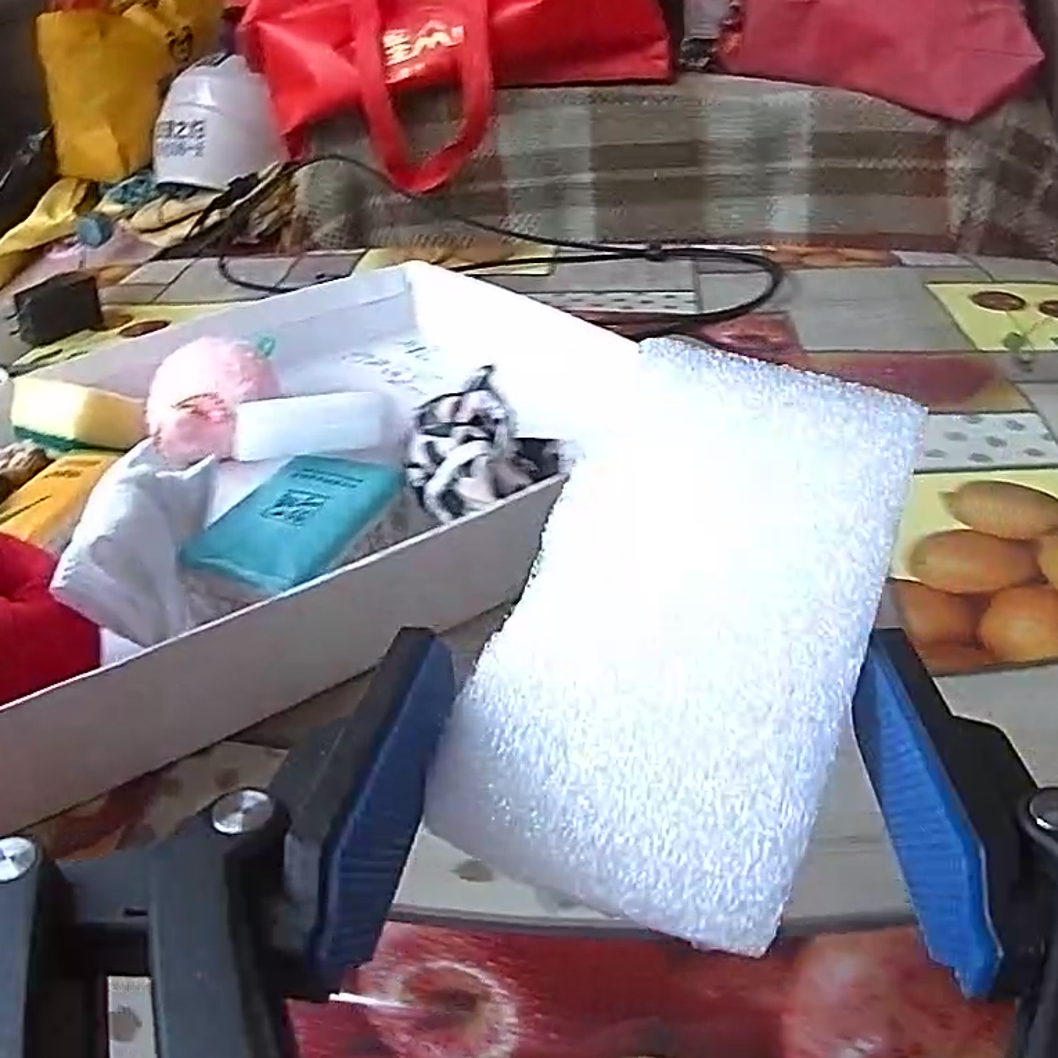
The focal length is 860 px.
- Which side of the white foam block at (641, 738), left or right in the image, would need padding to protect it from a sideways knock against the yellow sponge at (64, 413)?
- left
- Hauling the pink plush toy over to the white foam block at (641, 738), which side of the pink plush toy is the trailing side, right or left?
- left
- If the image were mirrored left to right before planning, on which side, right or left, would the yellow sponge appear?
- right
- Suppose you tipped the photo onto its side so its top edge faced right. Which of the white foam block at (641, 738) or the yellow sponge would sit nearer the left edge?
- the white foam block
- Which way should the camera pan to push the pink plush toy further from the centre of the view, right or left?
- right
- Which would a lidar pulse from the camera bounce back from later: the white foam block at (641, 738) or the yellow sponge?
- the yellow sponge
